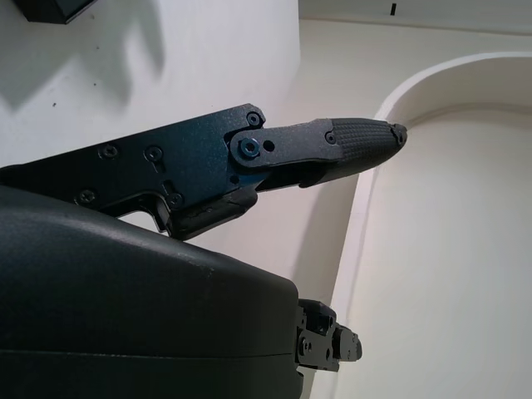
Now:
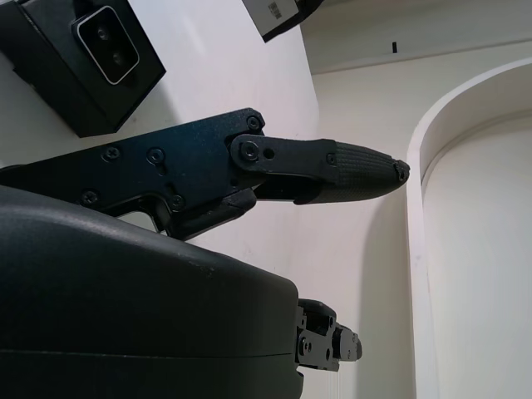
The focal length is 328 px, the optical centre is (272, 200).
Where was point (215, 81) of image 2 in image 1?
[189, 0]
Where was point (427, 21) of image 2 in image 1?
out of view
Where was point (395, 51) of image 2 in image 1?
[392, 14]
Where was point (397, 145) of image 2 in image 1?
[366, 111]
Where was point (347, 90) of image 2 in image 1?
[335, 44]
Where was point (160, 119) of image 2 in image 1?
[122, 27]
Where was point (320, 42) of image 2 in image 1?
out of view
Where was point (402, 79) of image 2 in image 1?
[391, 45]
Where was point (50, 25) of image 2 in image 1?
out of view
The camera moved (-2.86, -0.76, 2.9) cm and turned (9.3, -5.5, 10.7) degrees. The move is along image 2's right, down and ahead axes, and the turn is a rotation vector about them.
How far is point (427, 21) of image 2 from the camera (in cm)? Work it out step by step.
Match in image 1: out of view, so can't triangulate
Depth ~ 163.2 cm
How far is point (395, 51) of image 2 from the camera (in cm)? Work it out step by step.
Match in image 1: (392, 14)
Lens distortion: small
With the camera's turn undone = (392, 14) rotated by (-9.3, 5.5, -10.7) degrees = (387, 53)
Disparity in x = 387 - 395 = -8 px, too small to triangulate
Depth ~ 156.4 cm
